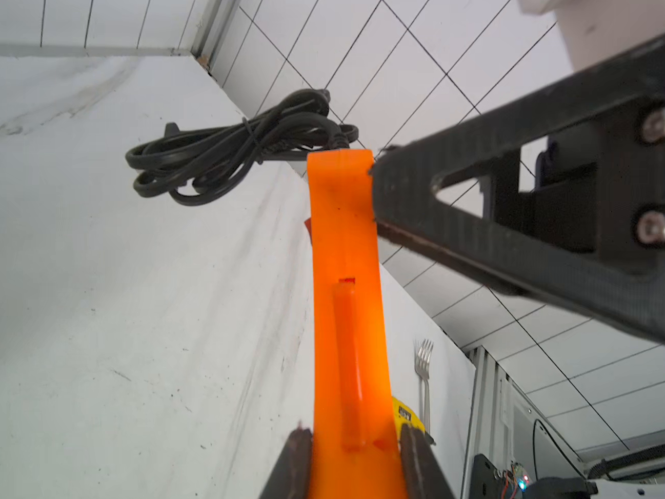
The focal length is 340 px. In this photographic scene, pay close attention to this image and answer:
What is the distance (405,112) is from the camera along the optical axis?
52.4 centimetres

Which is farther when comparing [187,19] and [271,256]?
[187,19]

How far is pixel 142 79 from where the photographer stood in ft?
1.59

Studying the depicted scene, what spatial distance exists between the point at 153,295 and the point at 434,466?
12.89 inches

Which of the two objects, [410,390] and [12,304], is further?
[410,390]

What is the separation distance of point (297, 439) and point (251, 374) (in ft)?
0.97

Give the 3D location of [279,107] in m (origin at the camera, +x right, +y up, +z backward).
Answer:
(-0.020, 0.052, -0.136)

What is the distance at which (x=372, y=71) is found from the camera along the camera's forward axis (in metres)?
0.52

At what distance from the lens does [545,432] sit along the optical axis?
60.6 cm

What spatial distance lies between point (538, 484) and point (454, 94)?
463mm

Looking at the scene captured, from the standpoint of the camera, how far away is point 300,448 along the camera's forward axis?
0.07 metres

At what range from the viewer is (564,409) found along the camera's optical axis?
613 mm

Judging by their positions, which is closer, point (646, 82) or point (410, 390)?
point (646, 82)

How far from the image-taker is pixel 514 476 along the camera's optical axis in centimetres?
48.4

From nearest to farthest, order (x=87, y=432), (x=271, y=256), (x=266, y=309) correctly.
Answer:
(x=87, y=432)
(x=266, y=309)
(x=271, y=256)

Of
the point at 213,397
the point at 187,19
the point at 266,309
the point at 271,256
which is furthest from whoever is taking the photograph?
the point at 187,19

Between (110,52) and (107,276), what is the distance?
32.8cm

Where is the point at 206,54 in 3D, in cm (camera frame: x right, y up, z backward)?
(-21.5, 31.5, -60.5)

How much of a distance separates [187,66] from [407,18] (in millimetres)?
347

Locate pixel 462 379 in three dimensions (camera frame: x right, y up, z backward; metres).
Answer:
(0.214, -0.199, -0.555)

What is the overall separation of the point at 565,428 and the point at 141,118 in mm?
844

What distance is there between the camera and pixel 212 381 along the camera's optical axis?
32.5cm

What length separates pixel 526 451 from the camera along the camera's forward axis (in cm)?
54.3
